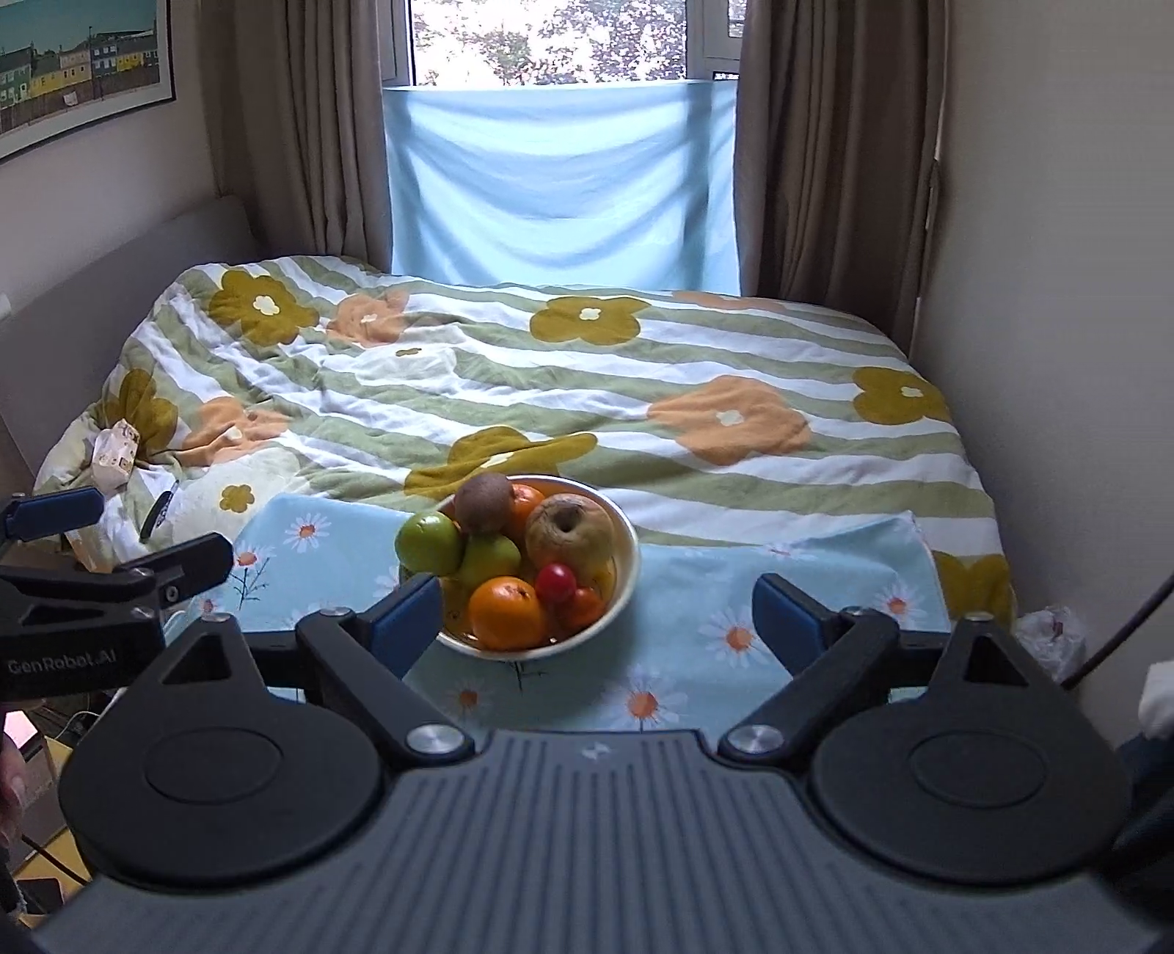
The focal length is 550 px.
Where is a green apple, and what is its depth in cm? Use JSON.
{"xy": [430, 544], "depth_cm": 40.9}
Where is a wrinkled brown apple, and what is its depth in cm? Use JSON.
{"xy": [571, 533], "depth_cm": 42.0}
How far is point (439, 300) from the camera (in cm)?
131.8
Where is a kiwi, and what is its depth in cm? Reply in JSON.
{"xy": [483, 501], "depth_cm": 42.9}
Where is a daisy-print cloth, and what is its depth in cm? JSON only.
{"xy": [690, 588], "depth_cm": 45.1}
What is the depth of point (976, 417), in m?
1.009
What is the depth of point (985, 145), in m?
0.845
